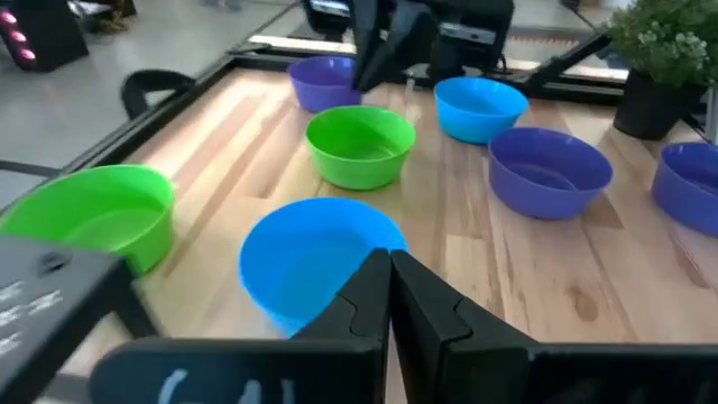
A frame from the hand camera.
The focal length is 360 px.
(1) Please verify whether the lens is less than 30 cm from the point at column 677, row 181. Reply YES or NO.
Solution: NO.
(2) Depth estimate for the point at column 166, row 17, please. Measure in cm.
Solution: About 400.7 cm.
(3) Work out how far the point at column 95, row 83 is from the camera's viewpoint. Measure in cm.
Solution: About 271.0 cm.
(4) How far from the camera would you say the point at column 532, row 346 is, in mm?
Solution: About 38 mm.
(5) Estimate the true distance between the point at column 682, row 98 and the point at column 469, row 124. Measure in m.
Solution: About 0.271 m.
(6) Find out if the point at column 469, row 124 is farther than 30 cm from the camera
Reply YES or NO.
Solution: YES.
